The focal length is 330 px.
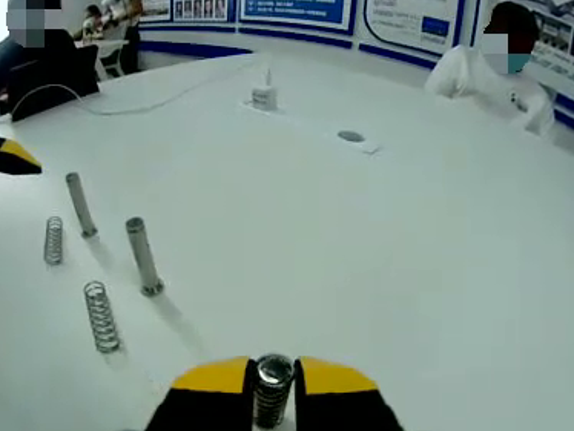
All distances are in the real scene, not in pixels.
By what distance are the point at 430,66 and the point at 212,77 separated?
1704 mm

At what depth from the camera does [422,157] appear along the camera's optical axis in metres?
0.44

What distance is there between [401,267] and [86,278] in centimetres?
24.6

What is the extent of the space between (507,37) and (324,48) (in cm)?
166.3

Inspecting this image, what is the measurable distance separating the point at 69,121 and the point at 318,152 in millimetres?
449

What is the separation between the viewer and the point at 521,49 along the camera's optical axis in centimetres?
82.9

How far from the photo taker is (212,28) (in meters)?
2.91

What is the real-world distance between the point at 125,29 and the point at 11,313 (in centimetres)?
252.7

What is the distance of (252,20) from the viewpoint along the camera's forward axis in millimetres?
2557

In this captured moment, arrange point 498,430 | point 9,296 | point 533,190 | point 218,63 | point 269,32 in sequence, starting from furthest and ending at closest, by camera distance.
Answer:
point 269,32 → point 218,63 → point 533,190 → point 9,296 → point 498,430

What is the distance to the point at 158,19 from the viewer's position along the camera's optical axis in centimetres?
338.7

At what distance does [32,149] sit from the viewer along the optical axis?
38.2 cm

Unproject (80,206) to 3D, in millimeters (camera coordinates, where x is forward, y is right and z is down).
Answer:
(227, -170, -7)

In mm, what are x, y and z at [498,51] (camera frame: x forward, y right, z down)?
(903, 797, -604)

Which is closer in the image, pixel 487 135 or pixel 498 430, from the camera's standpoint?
pixel 498 430

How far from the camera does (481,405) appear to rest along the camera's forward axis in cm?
14.7

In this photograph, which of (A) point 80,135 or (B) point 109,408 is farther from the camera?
(A) point 80,135

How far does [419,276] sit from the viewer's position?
241mm

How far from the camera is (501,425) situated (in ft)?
0.44

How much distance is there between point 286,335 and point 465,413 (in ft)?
0.41

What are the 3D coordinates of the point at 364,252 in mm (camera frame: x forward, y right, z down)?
(260, 64, 30)

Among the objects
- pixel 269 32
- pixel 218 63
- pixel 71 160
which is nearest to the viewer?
pixel 71 160

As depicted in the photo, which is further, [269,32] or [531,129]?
[269,32]
